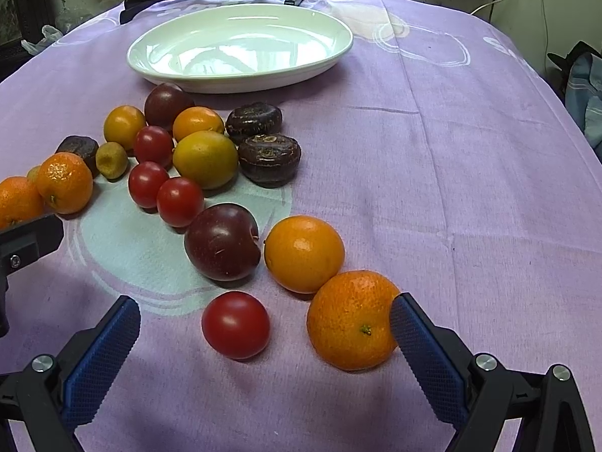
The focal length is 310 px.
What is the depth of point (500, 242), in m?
0.162
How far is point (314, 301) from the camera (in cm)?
13.0
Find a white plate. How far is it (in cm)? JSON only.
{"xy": [240, 47], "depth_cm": 34.0}
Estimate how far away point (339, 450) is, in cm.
10.4
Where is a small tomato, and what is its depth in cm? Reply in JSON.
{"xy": [235, 324], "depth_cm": 12.2}
